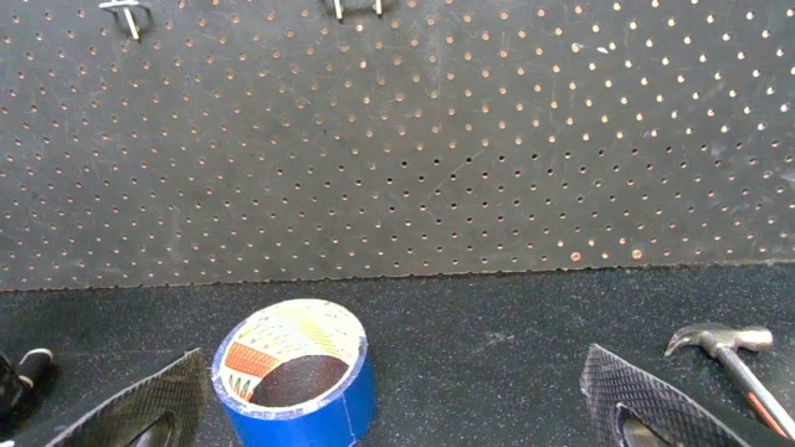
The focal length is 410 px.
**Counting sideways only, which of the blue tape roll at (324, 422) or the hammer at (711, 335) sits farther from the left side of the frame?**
The hammer.

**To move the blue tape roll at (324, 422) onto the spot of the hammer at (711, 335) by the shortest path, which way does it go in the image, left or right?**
Right.

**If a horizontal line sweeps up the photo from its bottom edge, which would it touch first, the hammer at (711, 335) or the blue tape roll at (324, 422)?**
The blue tape roll.

